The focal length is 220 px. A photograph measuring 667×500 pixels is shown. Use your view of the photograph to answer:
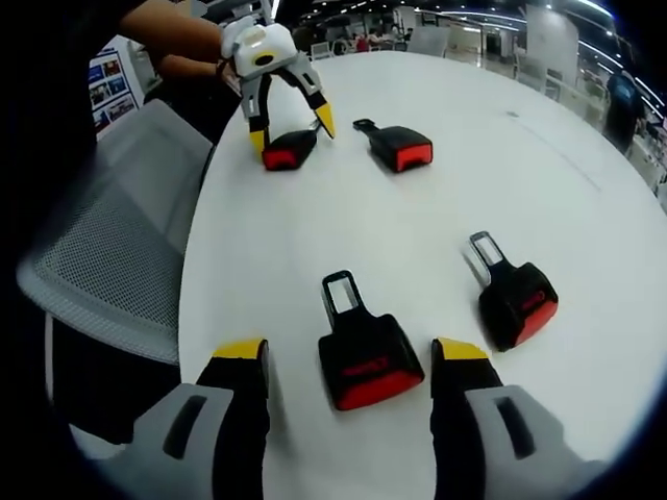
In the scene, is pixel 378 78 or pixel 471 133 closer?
pixel 471 133

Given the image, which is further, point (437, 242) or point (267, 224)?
point (267, 224)

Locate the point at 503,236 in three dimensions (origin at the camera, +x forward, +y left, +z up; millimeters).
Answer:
(150, -139, 7)

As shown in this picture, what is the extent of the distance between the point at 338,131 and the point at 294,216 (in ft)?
0.579

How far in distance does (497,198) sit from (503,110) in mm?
340

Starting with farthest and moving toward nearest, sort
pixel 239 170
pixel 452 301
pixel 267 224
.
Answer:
pixel 239 170, pixel 267 224, pixel 452 301

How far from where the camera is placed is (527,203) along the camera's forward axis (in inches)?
6.45

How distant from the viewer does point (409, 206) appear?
0.187 metres

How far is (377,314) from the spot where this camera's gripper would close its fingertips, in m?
0.029

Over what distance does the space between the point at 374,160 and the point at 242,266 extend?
0.588 ft

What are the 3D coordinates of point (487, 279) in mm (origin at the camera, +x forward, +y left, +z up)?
(134, -107, -25)

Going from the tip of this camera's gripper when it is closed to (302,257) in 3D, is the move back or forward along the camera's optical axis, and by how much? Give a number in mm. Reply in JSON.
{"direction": "forward", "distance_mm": 49}

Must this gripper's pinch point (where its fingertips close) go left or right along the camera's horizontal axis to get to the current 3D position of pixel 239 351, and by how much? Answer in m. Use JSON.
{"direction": "left", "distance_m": 0.052}

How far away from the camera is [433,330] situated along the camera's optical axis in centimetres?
12.3

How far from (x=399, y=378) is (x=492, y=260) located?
11.3cm

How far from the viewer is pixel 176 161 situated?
0.955 ft

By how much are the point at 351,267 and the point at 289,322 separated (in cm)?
6.1

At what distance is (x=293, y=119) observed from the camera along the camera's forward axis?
37.7cm

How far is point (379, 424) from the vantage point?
9.5cm

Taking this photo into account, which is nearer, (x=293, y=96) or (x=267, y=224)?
(x=267, y=224)

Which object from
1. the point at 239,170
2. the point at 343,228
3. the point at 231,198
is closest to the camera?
the point at 343,228

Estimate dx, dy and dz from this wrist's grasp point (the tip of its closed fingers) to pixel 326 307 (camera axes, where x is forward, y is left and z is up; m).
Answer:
(0.021, 0.014, 0.019)

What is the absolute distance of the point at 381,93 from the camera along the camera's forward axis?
40.3 cm

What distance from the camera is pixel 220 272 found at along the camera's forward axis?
0.181m

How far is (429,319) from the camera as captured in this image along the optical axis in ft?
0.420

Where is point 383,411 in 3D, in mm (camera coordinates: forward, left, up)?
(99, -25, -97)

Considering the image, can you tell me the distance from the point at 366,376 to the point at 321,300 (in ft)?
0.222
